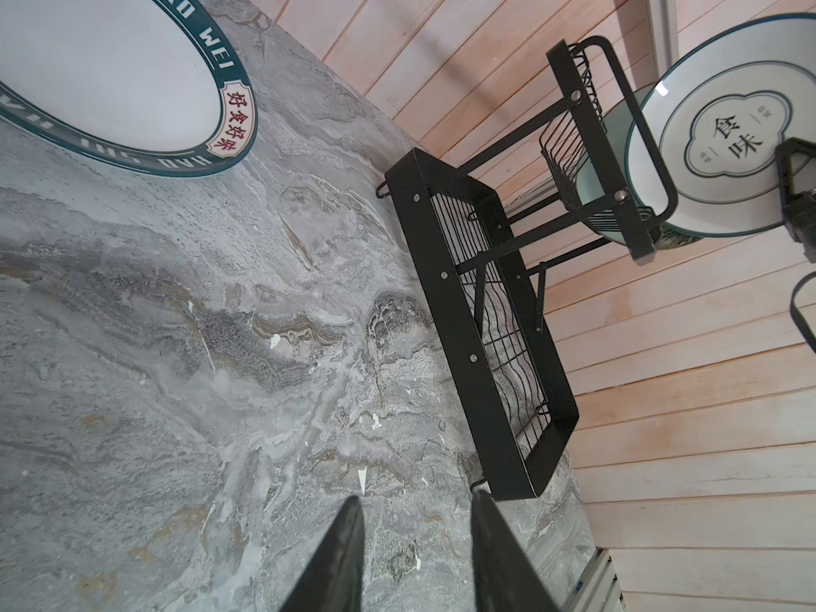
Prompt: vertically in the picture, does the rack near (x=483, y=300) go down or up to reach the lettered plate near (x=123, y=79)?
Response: up

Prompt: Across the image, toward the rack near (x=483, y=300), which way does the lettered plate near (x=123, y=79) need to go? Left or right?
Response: right

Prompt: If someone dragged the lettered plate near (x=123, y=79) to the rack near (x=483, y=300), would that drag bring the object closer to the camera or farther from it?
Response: farther

